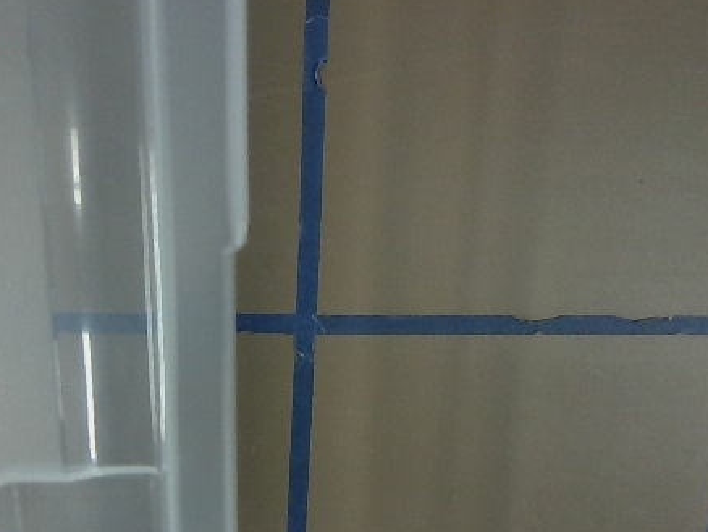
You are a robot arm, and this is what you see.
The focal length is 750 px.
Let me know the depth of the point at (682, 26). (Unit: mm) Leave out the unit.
345
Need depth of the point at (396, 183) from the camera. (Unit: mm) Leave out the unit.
344
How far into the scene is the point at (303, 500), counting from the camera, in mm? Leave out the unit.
382
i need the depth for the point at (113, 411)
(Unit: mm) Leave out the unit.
352
